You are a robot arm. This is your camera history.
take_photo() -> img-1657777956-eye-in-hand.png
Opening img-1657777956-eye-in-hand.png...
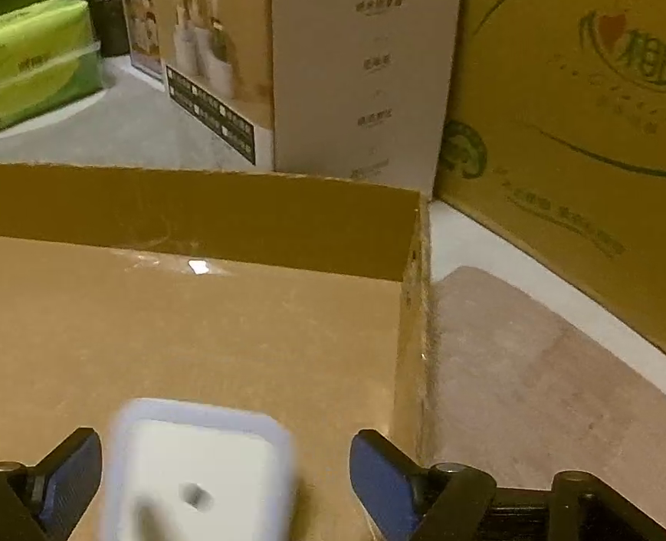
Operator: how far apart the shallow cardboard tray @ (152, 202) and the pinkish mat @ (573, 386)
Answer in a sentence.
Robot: The distance is about 25.0 cm.
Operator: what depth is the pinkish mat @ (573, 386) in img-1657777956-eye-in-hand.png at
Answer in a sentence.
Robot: The depth is 28.4 cm.
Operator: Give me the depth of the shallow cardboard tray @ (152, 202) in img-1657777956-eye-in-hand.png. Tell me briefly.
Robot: 30.5 cm or so.
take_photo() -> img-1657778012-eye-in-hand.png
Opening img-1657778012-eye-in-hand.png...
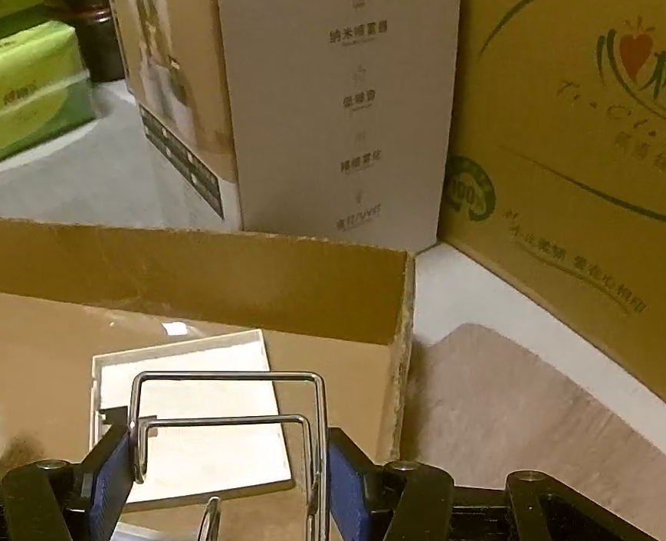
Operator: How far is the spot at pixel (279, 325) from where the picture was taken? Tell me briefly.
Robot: Around 29.0 cm.
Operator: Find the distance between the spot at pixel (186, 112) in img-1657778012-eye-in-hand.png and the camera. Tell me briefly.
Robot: Looks like 24.7 cm.
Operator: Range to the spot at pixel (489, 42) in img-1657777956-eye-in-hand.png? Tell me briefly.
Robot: 30.7 cm.
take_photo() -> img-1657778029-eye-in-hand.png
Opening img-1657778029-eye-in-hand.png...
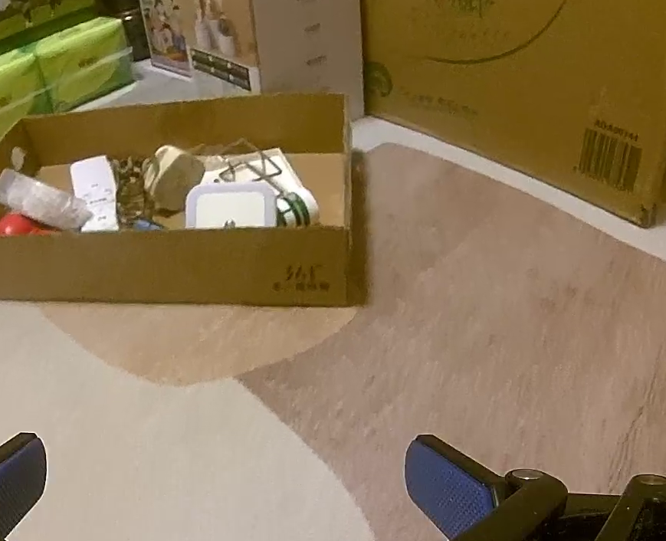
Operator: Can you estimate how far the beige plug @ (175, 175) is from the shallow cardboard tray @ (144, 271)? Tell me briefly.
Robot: Straight line: 11.7 cm.
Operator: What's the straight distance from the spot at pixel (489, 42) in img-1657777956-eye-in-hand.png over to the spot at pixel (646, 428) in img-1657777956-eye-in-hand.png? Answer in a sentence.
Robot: The distance is about 22.7 cm.
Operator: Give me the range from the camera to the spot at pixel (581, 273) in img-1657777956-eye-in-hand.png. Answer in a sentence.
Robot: I'd estimate 33.1 cm.
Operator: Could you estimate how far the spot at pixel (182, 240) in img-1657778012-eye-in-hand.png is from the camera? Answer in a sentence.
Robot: It's 26.2 cm away.
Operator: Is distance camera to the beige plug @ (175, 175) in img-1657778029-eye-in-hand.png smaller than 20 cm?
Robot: No.
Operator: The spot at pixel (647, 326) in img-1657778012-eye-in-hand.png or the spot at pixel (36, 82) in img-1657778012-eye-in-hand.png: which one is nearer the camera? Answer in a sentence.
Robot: Pretty sure it's the spot at pixel (647, 326) in img-1657778012-eye-in-hand.png.
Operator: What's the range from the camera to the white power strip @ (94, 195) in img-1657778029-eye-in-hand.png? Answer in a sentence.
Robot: That's 46.6 cm.
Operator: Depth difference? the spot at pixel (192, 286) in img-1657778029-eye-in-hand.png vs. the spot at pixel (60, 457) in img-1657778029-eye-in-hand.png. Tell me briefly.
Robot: Around 8.4 cm, I think.
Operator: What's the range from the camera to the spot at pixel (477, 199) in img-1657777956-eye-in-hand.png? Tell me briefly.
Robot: Depth: 37.2 cm.
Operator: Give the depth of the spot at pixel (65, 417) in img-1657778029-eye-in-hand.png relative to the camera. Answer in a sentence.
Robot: I'd say 31.2 cm.
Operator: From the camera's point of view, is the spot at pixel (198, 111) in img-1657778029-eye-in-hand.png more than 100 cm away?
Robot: No.
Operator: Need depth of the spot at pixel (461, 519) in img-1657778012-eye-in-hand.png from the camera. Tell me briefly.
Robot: Looks like 8.8 cm.
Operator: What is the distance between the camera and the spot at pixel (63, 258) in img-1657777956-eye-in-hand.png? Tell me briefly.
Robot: Roughly 32.3 cm.
